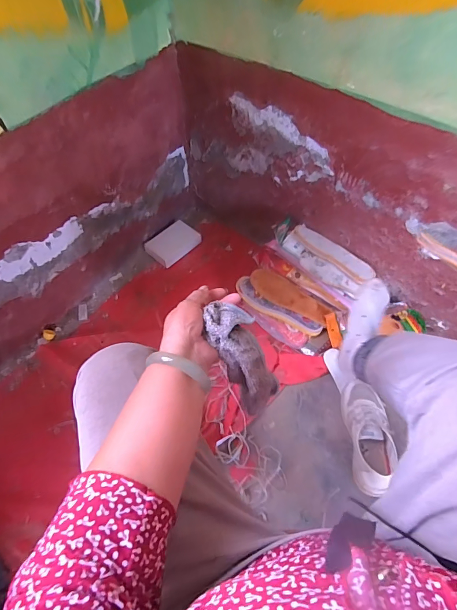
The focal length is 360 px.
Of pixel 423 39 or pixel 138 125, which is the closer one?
pixel 423 39

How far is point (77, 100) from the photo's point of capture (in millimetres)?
749

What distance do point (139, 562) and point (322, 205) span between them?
2.760ft

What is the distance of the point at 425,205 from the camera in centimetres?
75.0

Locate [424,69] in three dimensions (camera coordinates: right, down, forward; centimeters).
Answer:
(31.8, -38.3, 58.9)

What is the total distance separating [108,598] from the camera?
0.780 feet

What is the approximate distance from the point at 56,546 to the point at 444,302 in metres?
0.920

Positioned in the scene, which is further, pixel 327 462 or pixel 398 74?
pixel 327 462

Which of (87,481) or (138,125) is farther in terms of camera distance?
(138,125)

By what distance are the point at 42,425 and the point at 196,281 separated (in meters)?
0.555

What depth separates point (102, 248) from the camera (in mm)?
1020

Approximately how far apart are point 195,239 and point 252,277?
0.270 meters

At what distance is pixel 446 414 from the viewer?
416mm

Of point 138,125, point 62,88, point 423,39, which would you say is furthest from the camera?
point 138,125

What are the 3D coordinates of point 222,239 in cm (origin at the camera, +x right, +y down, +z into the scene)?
(-2.0, -21.3, 118.4)

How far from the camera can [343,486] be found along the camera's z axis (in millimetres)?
777

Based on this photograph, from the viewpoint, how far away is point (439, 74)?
579 mm

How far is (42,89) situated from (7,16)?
11.6 centimetres

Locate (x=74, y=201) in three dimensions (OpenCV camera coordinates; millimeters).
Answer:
(-369, -249, 868)

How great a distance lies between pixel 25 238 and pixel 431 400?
0.835 m

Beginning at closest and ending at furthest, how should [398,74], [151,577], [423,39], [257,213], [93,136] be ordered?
[151,577] < [423,39] < [398,74] < [93,136] < [257,213]

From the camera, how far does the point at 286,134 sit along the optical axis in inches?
33.13

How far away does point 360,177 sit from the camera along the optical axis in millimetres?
797
